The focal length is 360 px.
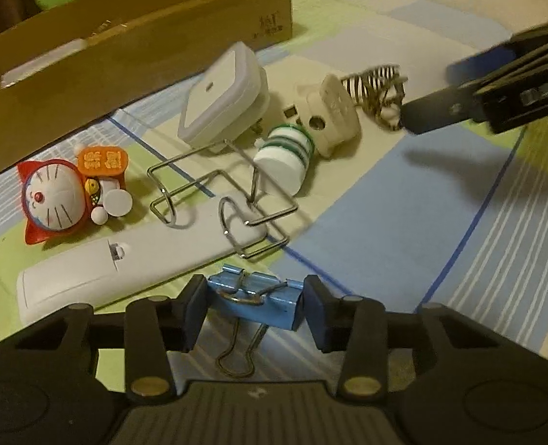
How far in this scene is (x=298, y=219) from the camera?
203mm

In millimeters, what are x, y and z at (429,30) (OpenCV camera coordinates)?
(190, -225, 361)

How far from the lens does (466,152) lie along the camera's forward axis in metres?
0.231

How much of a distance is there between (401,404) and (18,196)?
272 mm

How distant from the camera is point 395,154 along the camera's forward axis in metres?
0.232

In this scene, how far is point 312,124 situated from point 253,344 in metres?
0.128

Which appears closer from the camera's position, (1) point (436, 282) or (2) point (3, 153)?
(1) point (436, 282)

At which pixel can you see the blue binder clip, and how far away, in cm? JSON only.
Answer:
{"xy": [261, 306], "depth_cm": 14.5}

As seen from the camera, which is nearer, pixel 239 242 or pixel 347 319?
pixel 347 319

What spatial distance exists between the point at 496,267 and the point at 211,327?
0.156 metres

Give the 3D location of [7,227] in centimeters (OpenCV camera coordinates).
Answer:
(-18.5, 0.7, 20.2)

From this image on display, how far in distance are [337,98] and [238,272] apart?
0.416 feet

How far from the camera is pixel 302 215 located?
204 mm

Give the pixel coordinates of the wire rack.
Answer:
[222,216]

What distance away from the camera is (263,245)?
0.194 metres

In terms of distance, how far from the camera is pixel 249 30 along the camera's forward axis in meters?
0.301

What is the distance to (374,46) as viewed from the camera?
330mm

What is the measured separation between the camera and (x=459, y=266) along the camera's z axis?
0.586 feet

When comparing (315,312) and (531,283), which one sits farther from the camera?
(531,283)
